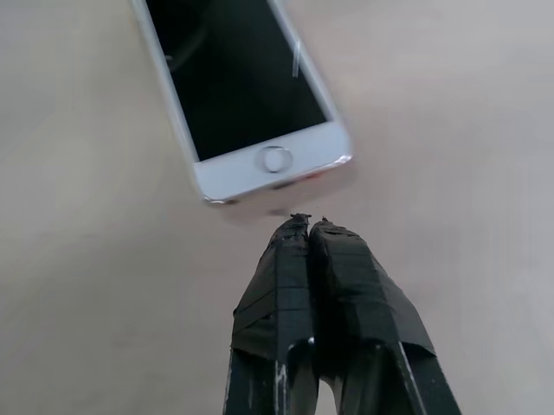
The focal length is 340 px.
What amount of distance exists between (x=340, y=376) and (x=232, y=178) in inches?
3.54

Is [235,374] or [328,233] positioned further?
[328,233]

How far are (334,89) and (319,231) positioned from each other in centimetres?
8.8

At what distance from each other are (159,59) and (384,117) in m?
0.101

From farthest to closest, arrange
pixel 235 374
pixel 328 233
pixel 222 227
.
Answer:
pixel 222 227
pixel 328 233
pixel 235 374

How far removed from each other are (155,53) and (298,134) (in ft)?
0.238

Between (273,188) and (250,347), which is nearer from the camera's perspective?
(250,347)

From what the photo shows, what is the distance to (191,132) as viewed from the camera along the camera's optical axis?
0.139 metres

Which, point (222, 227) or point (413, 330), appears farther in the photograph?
point (222, 227)

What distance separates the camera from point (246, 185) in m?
0.136

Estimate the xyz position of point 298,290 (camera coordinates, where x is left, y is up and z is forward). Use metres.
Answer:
(-0.005, -0.016, 0.063)

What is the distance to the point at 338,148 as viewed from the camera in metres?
0.142

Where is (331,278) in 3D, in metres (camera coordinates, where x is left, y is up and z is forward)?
(-0.011, -0.014, 0.066)

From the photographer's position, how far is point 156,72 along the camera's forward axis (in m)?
0.147

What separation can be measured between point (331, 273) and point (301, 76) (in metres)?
0.108

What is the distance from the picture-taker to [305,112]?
14.5 cm

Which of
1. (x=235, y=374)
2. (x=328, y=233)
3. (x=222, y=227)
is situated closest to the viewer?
(x=235, y=374)

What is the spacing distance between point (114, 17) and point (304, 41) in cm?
8.8

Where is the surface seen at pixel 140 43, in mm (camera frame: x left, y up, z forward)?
(60, 74, 153)

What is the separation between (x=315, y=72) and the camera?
151mm

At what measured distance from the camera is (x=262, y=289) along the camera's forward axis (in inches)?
2.60

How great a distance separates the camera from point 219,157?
0.137m

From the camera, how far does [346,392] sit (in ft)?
0.202
